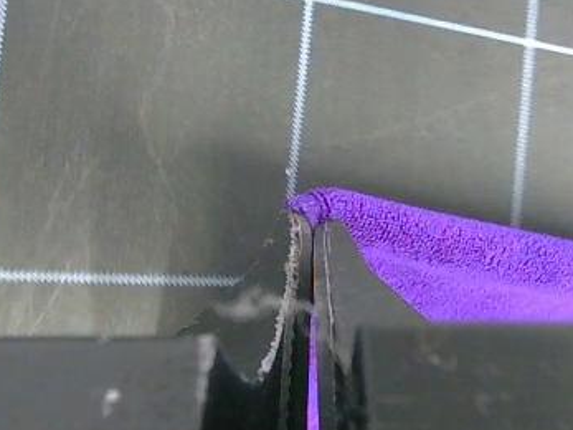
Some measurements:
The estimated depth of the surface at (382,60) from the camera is 253 millimeters.
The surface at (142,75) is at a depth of 225 millimeters.
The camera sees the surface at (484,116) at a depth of 270 millimeters.
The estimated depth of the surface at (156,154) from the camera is 229 millimeters.
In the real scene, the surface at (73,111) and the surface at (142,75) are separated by 26 millimeters, point to point.
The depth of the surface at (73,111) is 219 millimeters.
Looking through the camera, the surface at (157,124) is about 228 millimeters away.
